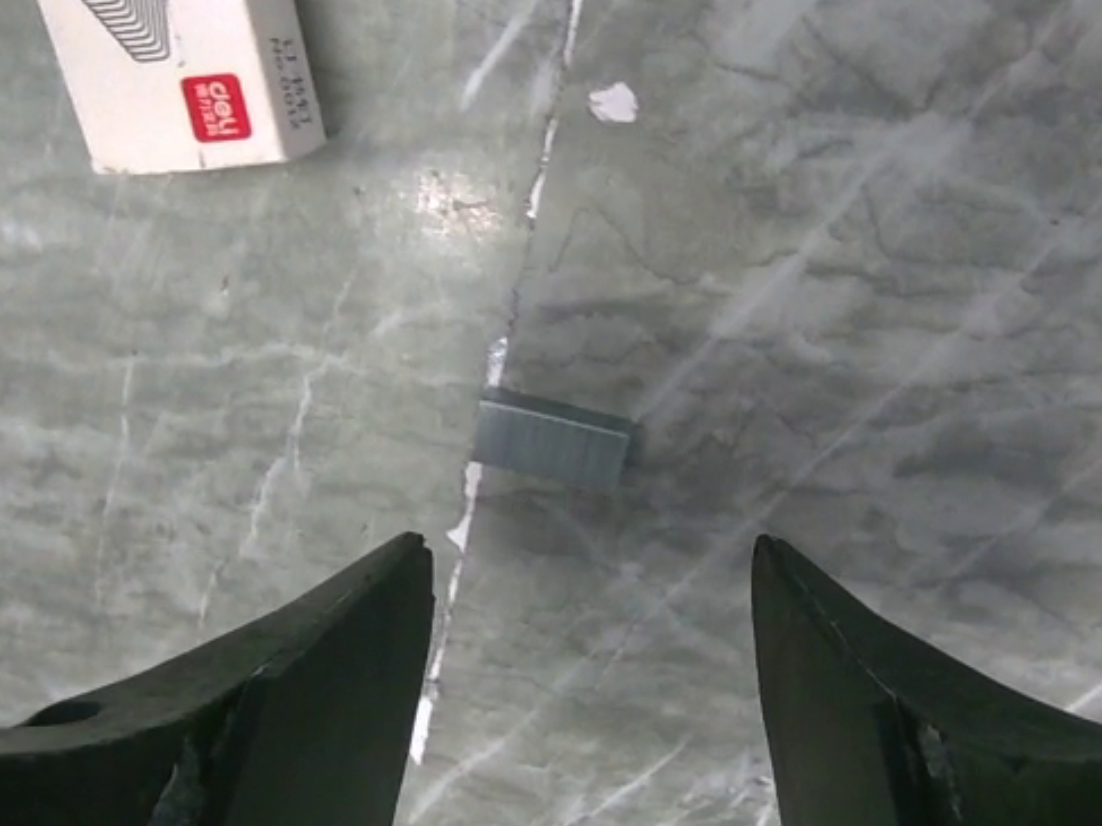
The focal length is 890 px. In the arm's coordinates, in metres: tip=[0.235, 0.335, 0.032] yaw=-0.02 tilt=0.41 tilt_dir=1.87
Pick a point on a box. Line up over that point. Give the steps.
Box: pixel (164, 30)
Where the gripper would land: (606, 498)
Offset right in the picture ≈ -0.055 m
Offset up in the picture ≈ 0.080 m
Picture right, in the arm's axes = (cos(yaw), sin(yaw)) = (cos(-0.02), sin(-0.02)) = (1.000, -0.020)
Picture up, in the arm's axes = (-sin(yaw), cos(yaw)) = (0.020, 1.000)
Move = offset right · picture right + offset up · picture up = -0.055 · (1.000, -0.020) + 0.080 · (0.020, 1.000) = (-0.053, 0.081) m
Goal = tip + move = (0.235, 0.335) + (-0.053, 0.081) = (0.182, 0.416) m
Distance to move = √((-0.053)² + 0.081²) = 0.097 m
Lined up before moving (within 0.02 m)? 0.097 ≥ 0.02, so no
